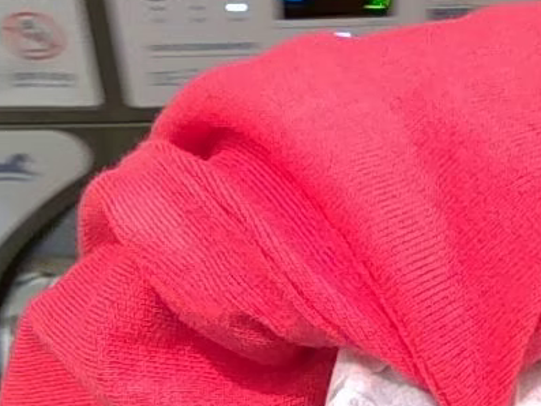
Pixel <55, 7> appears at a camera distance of 0.554 m.
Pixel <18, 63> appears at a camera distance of 0.582 m.
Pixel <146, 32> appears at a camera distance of 0.564 m.
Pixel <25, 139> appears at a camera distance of 0.623 m.
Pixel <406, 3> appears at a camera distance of 0.554 m.
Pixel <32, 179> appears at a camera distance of 0.646 m.
